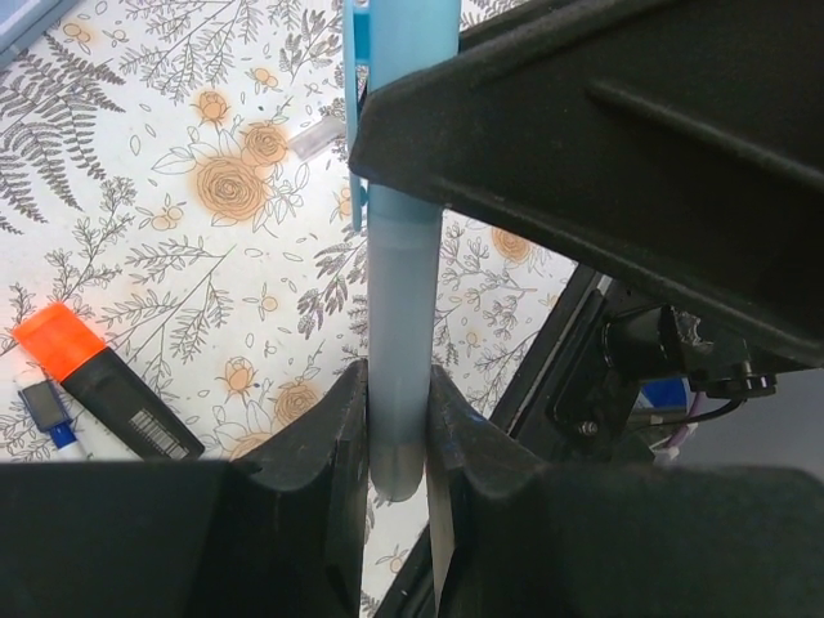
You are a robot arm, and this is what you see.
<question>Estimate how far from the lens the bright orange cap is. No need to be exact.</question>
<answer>From the lens, the bright orange cap is about 9 inches away.</answer>
